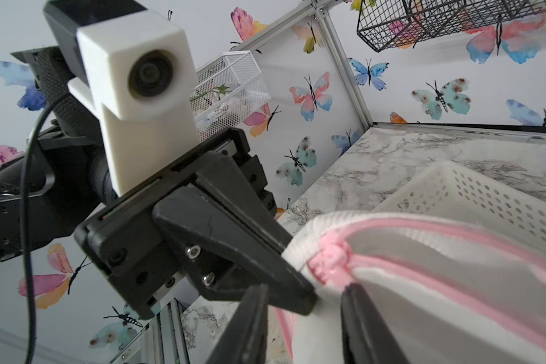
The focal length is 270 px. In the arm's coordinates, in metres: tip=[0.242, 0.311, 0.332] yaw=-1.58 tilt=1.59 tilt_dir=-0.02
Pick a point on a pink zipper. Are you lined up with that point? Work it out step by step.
Pink zipper: pixel (331, 255)
Going straight down, the gripper lands at: (322, 333)
Offset right in the picture ~ 0.015 m
Offset up in the picture ~ 0.010 m
Picture right, in the arm's axes = (cos(yaw), sin(yaw)) = (cos(-1.58), sin(-1.58)) = (-0.009, -1.000)
Picture up, in the arm's axes = (-sin(yaw), cos(yaw)) = (1.000, -0.009)
Move = offset right * picture right + offset up * picture up = 0.015 * (-0.009, -1.000) + 0.010 * (1.000, -0.009) = (0.010, -0.015) m
Goal = tip + move = (0.242, 0.311) + (0.010, -0.015) = (0.252, 0.296) m
Length of the move = sqrt(0.010**2 + (-0.015)**2) = 0.018 m
Lined up (within 0.02 m)? 0.018 < 0.02, so yes
